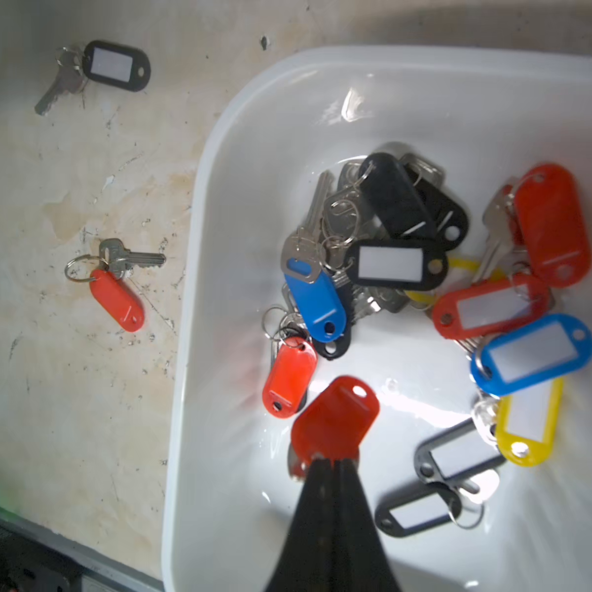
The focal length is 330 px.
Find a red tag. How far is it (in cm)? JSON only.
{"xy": [118, 301], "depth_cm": 21.8}
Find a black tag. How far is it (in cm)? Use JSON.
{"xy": [115, 64], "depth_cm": 19.9}
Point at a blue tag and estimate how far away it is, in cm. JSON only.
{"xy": [549, 348], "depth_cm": 13.9}
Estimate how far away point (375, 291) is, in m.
0.165
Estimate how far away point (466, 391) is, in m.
0.162
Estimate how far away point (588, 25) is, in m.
0.133
